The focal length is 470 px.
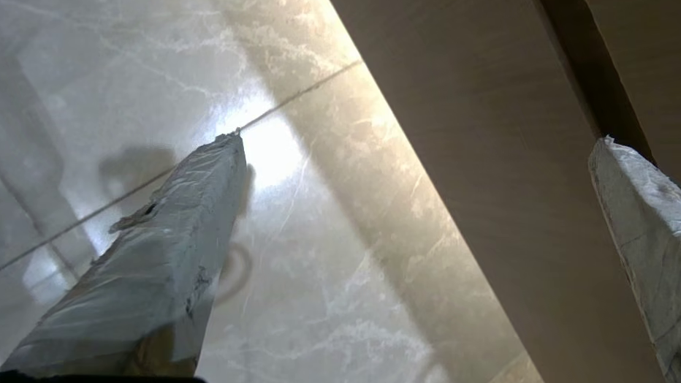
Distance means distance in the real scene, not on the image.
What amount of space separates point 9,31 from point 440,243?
2.054ft

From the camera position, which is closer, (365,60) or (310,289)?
(365,60)

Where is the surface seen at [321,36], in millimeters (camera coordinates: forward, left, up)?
(664, 27, 219)

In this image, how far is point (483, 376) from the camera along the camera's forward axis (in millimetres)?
774

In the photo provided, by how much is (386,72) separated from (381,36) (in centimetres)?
4.3

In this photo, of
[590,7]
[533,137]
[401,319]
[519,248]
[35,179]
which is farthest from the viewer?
[401,319]

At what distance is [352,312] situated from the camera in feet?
2.314

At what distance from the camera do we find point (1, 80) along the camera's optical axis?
0.577 m

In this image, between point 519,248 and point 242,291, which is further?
point 242,291

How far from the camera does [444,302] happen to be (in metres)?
0.745

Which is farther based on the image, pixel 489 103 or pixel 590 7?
pixel 489 103

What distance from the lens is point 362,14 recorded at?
0.416 metres

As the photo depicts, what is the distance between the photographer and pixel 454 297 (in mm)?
749

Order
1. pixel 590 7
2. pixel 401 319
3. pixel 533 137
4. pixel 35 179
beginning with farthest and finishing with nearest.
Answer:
pixel 401 319, pixel 35 179, pixel 533 137, pixel 590 7

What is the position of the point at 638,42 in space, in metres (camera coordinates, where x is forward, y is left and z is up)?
(0.191, -0.128, 0.064)

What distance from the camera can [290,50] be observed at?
2.152ft

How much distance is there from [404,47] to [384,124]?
31.8 cm

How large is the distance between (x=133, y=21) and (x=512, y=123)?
0.508 metres

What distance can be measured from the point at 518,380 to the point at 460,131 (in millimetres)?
547

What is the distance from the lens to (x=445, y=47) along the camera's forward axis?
0.325 metres

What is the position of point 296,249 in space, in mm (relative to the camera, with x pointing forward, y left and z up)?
(678, 62, -81)

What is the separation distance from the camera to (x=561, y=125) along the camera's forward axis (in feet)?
0.862

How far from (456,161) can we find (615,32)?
0.228 m
